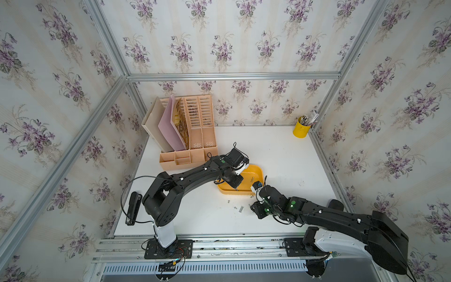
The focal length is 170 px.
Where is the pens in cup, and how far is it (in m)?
(309, 121), 1.092 m
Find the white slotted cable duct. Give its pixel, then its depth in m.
(106, 270), 0.701 m
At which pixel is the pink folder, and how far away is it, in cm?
(171, 136), 95.1 cm
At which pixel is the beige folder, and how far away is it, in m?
(151, 121), 0.848 m
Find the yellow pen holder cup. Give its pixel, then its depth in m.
(300, 130), 1.115 m
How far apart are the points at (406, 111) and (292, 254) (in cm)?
73.5
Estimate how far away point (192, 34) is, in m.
0.833
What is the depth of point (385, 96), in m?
0.759
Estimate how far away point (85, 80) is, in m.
0.696
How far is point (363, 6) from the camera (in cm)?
74.7
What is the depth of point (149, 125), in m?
0.830
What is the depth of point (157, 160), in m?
0.939
